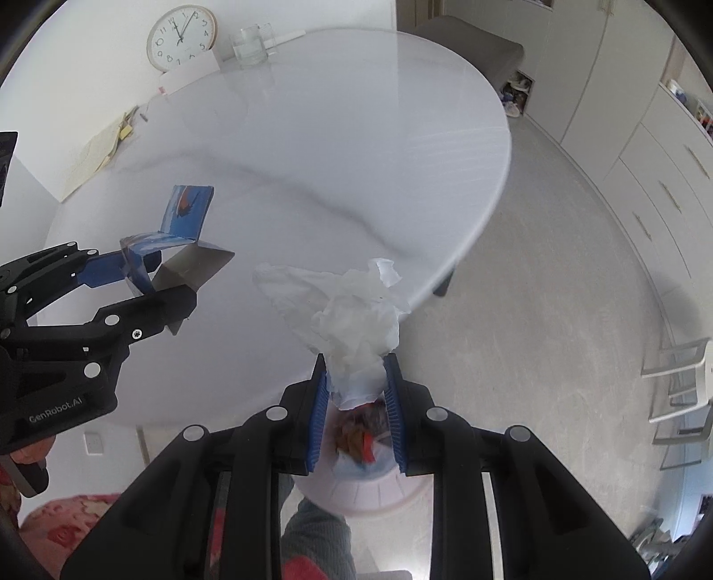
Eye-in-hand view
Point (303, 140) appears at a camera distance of 32.7 cm.
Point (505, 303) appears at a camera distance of 96.9 cm.
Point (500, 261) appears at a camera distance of 103.5 cm.
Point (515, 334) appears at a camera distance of 91.8 cm.
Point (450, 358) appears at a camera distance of 91.6 cm.
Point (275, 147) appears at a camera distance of 33.0 cm.
